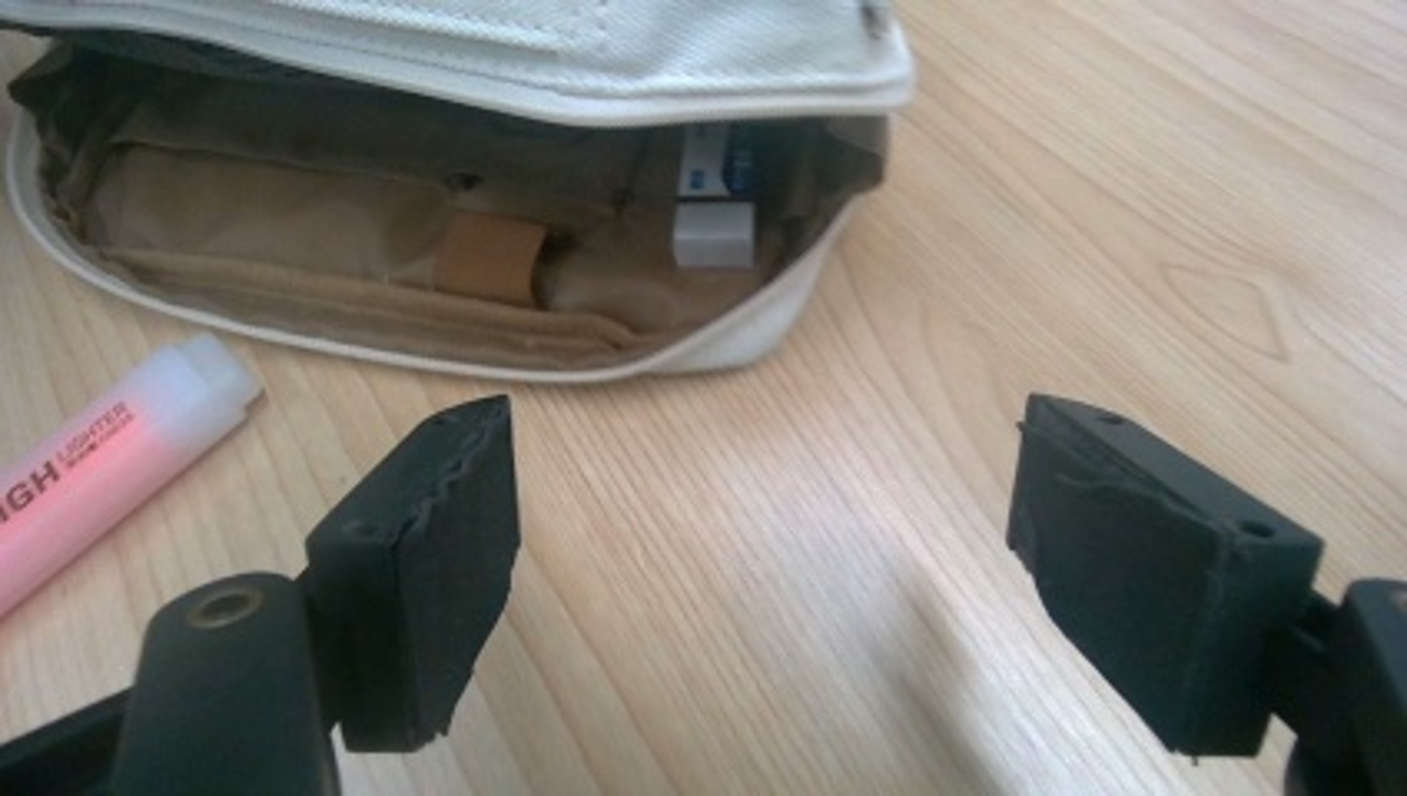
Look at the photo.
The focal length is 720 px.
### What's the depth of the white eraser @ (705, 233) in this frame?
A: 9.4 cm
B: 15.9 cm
B

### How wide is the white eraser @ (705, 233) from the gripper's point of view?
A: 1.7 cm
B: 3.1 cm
A

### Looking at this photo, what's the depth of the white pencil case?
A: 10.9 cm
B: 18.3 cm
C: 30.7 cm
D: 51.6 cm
B

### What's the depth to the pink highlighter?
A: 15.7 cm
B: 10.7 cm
A

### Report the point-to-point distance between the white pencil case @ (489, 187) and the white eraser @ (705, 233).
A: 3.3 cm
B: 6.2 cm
B

